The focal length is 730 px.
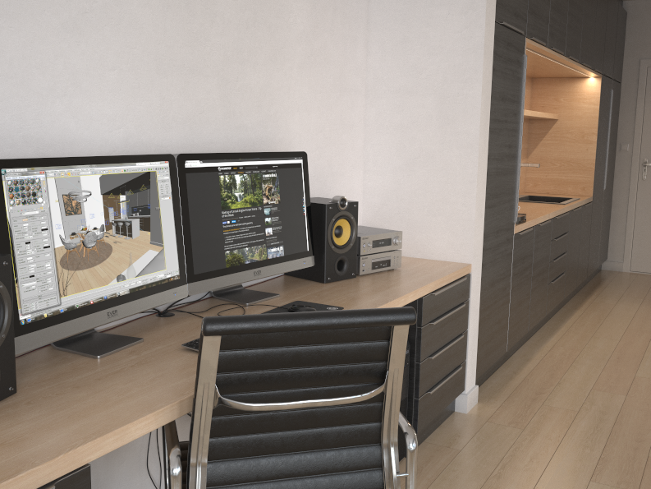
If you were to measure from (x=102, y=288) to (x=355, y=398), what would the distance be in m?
0.82

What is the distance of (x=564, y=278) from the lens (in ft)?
18.3

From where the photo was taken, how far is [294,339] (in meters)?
1.56

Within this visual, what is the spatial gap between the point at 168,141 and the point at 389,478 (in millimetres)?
1321

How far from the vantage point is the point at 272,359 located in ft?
5.15

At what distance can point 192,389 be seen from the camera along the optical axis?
1739mm

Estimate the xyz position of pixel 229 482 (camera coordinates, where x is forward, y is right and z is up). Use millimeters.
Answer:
(1652, -218, -538)

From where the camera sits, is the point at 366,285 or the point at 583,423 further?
the point at 583,423

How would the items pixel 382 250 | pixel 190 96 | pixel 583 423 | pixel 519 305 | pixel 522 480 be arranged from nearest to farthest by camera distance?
pixel 190 96 < pixel 522 480 < pixel 382 250 < pixel 583 423 < pixel 519 305

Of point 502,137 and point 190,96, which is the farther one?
point 502,137

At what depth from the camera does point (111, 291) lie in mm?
2037

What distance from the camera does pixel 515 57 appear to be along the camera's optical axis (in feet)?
12.5

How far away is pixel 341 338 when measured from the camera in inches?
62.6

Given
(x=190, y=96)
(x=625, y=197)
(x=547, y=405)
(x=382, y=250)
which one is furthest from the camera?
(x=625, y=197)

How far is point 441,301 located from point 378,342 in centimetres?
159

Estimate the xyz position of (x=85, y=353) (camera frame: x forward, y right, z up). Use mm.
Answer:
(1973, -648, -295)

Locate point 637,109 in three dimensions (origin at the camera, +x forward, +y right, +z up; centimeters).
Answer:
(723, 311, 134)

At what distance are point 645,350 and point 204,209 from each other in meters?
3.48

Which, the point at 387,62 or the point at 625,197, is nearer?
the point at 387,62

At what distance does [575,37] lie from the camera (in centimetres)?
510

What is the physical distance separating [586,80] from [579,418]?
3.69m

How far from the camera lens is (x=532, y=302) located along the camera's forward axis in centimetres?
470

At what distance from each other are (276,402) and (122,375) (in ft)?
1.48
